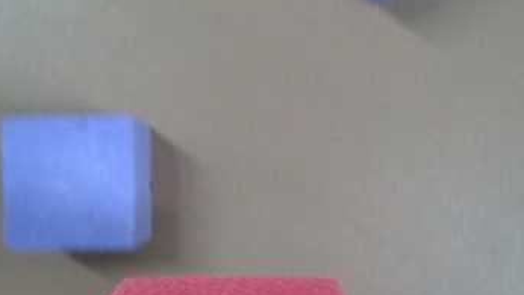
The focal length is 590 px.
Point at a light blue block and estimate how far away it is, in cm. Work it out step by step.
Pixel: (77, 195)
Opposite edges: (75, 116), (77, 250)
Size in the image = √((77 - 75)² + (250 - 116)²) = 134 px
Physical size ≈ 6.0 cm
Depth = focal length × physical size / size in the image = 590 × 6.0 / 134 = 26.4 cm
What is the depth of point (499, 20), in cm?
32.0
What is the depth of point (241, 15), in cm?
31.3
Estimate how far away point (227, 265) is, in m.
0.328
